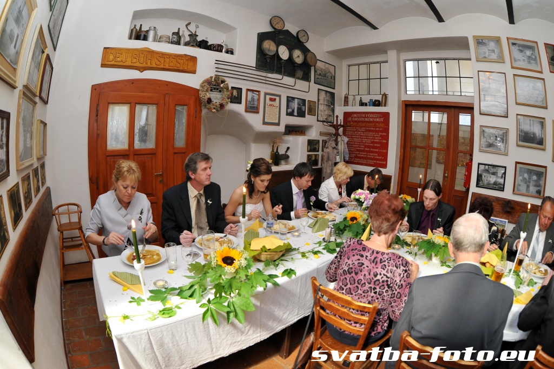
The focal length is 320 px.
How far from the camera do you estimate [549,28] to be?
4961mm

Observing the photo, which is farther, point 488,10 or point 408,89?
point 408,89

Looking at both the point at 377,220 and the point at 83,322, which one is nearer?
the point at 377,220

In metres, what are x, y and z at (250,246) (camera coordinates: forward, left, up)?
(2.55, 0.21, -0.49)

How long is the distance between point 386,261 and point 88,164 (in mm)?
4414

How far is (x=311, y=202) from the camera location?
16.5 feet

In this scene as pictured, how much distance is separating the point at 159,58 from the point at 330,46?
4.19 metres

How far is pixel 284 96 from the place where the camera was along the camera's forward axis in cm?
689

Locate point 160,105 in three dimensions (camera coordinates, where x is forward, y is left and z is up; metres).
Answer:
(5.11, 1.84, 1.25)

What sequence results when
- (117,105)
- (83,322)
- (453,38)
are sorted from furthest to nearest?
(453,38), (117,105), (83,322)

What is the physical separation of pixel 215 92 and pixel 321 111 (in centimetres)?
318

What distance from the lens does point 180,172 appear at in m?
5.47

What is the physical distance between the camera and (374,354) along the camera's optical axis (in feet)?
7.18

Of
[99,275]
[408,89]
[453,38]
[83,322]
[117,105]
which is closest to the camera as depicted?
[99,275]

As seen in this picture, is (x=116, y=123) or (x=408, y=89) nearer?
(x=116, y=123)

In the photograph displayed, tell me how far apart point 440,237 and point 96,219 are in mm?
3261

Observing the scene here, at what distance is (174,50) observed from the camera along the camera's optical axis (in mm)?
5188

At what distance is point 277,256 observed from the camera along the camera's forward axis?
8.57 feet

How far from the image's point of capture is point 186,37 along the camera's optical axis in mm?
5785

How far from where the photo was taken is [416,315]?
5.85 ft

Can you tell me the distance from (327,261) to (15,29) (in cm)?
282

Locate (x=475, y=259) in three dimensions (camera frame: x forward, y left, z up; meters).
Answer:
(1.79, -1.10, -0.42)

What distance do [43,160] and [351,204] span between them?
13.1 ft
